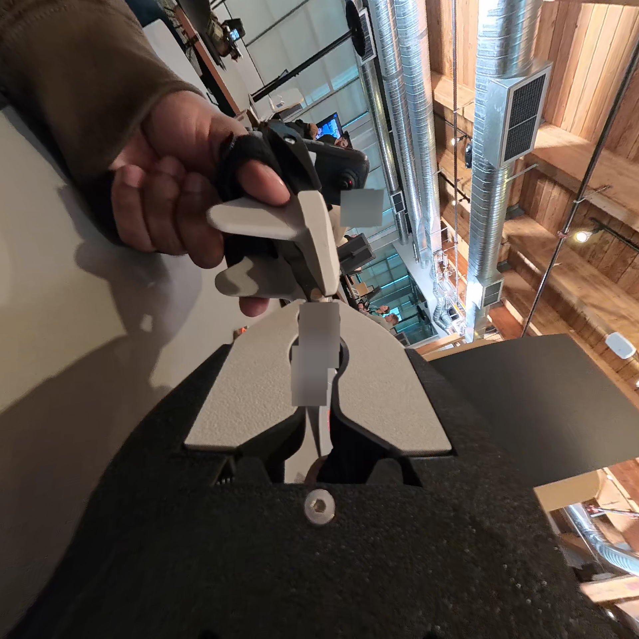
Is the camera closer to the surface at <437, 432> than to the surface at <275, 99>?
yes
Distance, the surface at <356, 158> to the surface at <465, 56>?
485 cm
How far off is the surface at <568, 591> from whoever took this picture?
4 cm
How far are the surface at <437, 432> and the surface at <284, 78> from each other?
378 cm
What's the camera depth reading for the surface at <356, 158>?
22 cm
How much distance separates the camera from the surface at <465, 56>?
339 cm
